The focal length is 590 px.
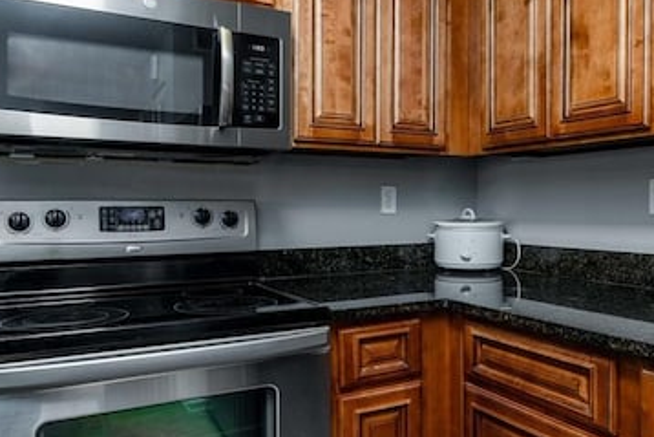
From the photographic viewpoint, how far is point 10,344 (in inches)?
49.6

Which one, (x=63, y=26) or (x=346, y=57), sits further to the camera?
(x=346, y=57)

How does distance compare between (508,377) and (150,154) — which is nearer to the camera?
(508,377)

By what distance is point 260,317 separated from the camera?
1.49 meters

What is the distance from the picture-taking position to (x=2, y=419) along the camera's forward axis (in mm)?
1272

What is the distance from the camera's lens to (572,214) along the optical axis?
2139 mm

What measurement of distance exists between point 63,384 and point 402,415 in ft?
2.99

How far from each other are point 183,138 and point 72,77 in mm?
314

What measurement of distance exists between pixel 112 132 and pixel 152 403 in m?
0.73

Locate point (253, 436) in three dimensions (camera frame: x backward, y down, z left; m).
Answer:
(-1.54, 0.56, 0.19)

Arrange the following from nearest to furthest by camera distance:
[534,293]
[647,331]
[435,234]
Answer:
[647,331]
[534,293]
[435,234]

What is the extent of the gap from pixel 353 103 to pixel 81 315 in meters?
1.05

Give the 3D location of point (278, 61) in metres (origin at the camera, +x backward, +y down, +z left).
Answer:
(-1.84, -0.48, 0.14)

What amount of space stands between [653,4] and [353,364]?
4.16ft

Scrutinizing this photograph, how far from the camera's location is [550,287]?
1.89 m

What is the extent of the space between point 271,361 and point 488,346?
60cm

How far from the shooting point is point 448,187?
2.56 meters

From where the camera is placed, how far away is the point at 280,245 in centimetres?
222

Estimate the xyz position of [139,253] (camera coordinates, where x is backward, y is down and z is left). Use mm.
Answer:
(-1959, 112, 594)

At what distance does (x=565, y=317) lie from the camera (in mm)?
1419

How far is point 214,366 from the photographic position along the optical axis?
4.72ft

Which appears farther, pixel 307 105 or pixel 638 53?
pixel 307 105

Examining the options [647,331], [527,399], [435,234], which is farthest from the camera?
[435,234]
